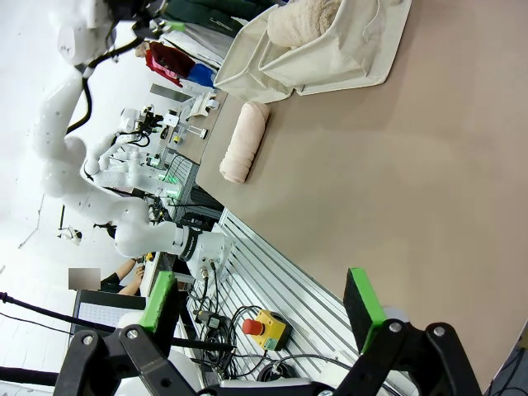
Estimate the actual length of the tan towel located at <235, 165>.
Answer: 21.5 cm
I want to know how far the tan towel located at <235, 165> is from the camera.
Answer: 74.3 cm
